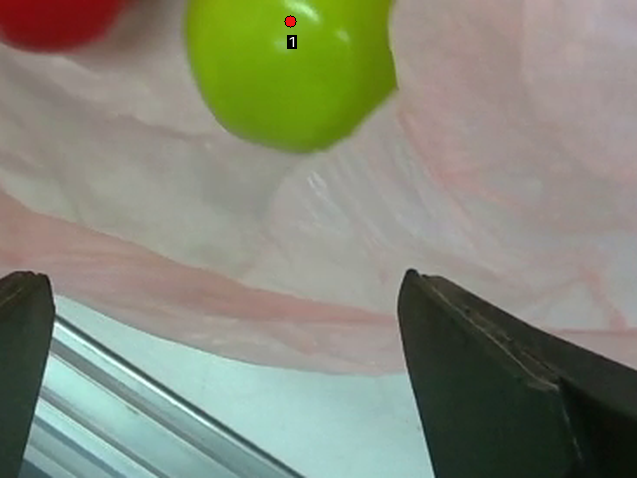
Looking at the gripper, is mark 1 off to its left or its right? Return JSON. {"estimate": "right"}
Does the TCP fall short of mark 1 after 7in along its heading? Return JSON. {"estimate": false}
